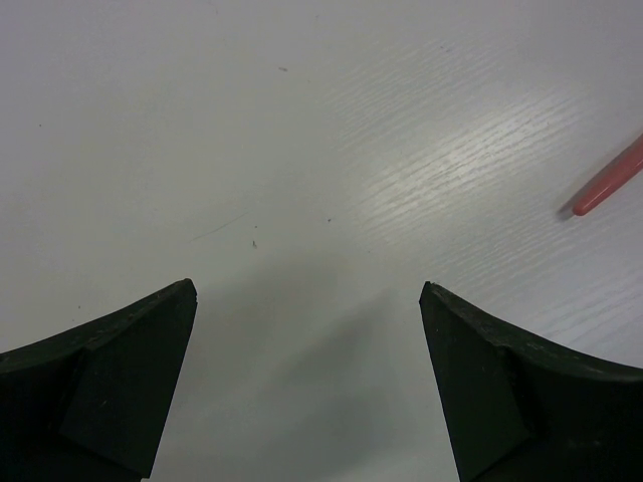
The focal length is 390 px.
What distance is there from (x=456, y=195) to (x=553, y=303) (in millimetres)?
74

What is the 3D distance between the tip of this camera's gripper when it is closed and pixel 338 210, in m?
0.066

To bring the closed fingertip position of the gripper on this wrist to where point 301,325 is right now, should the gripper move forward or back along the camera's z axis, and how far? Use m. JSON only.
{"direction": "forward", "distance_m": 0.054}

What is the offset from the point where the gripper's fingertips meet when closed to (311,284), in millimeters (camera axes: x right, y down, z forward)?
(0, 4, 55)

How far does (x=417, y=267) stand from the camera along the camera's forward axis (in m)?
0.202

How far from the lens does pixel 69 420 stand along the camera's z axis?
0.077 m

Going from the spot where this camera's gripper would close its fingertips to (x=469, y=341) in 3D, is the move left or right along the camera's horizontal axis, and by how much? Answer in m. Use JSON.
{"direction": "right", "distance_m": 0.044}

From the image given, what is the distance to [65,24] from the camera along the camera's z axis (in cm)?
21.2

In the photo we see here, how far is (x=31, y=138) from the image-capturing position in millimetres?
211

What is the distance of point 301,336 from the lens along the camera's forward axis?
0.667ft

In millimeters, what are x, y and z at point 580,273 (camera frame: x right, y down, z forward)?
(130, 16, 199)

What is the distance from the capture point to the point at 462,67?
0.669ft

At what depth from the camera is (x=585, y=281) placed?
0.199 m

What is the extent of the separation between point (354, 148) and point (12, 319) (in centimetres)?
20.3

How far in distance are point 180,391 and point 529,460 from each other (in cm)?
17.8

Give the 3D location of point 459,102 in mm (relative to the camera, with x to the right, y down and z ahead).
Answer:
(70, -72, 203)

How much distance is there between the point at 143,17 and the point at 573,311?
0.274 meters

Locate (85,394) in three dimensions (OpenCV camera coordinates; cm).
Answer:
(-5.0, 3.2, 8.2)

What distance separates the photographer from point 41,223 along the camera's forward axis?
209 millimetres

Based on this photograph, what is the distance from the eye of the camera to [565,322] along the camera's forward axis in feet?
0.651

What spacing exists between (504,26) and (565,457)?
21.0 cm
